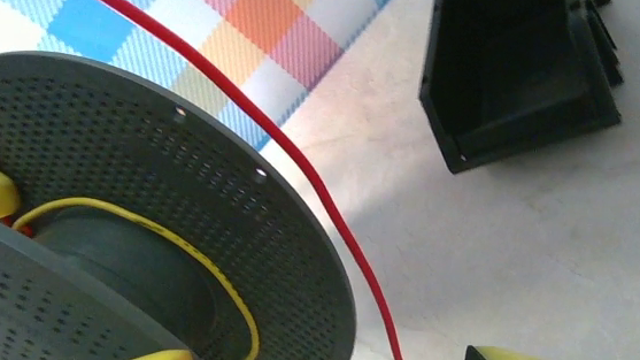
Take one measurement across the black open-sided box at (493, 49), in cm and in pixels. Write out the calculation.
Real span: about 12.4 cm
Opposite edges: (423, 71), (599, 17)
Span in pixels = sqrt((599 - 423)^2 + (71 - 17)^2) = 184 px
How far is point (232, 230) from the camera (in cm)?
15.1
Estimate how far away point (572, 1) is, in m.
0.281
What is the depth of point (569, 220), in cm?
29.7
